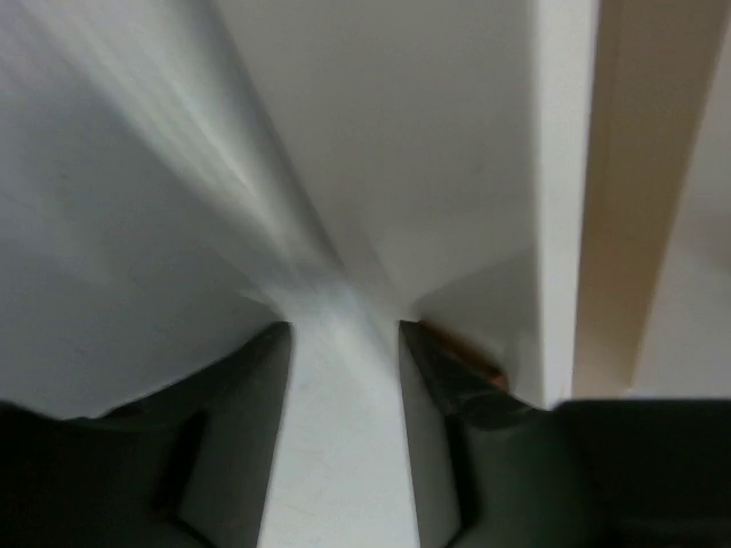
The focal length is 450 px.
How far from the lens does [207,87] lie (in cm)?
10.5

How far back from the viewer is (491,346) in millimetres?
121

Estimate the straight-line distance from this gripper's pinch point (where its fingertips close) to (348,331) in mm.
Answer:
29

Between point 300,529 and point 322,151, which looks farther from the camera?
point 300,529

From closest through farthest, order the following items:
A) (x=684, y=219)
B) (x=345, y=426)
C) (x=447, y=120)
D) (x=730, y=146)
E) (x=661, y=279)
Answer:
(x=447, y=120), (x=730, y=146), (x=684, y=219), (x=661, y=279), (x=345, y=426)

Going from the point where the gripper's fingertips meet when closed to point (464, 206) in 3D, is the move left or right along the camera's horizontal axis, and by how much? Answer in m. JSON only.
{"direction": "right", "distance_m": 0.027}

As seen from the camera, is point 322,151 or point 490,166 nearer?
point 490,166

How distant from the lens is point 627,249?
6.01 inches

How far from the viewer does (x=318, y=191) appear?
0.126 meters

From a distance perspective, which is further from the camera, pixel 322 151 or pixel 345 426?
pixel 345 426

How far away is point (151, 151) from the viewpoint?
0.336 feet

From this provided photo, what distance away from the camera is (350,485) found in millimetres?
228

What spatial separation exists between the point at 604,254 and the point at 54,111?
0.170 meters

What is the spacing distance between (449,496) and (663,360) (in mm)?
168

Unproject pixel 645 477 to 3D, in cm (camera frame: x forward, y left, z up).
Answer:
(3.1, -2.0, -1.4)

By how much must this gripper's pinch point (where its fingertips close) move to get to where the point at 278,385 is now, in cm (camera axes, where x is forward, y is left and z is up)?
(-2.3, 1.7, -1.3)

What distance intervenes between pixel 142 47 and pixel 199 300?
6.4 centimetres

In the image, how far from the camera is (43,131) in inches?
3.45

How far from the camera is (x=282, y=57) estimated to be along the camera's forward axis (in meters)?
0.093

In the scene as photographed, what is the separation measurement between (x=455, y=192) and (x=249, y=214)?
6.3cm

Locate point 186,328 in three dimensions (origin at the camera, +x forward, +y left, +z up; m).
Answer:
(0.127, 0.048, -0.014)

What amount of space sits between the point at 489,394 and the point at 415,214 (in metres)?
0.042

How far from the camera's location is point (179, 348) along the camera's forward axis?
12.8cm

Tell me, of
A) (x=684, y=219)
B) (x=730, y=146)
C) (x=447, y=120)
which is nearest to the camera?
(x=447, y=120)

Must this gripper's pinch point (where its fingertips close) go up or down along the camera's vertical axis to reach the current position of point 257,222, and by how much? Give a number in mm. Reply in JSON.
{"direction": "up", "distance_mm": 33}

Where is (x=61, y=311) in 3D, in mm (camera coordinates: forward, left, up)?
(102, 68, -8)
